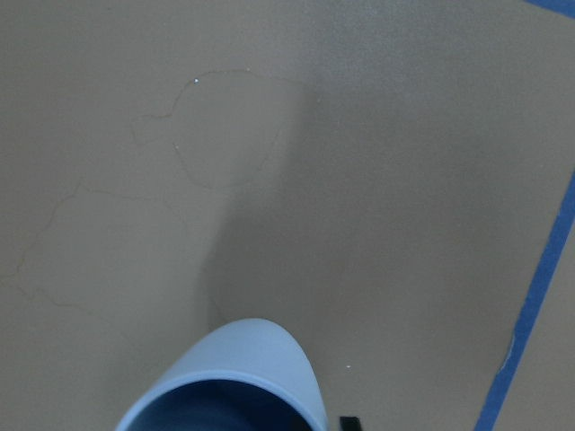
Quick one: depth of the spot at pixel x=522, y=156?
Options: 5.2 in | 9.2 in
9.2 in
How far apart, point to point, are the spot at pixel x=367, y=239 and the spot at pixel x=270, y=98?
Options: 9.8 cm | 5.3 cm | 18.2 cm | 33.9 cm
9.8 cm
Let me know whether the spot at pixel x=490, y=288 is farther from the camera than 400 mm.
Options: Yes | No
No
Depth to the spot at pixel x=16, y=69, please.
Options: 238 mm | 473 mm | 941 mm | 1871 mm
238 mm
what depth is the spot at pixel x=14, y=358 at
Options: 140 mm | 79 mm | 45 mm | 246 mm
246 mm
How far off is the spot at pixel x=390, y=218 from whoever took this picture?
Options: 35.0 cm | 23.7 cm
23.7 cm
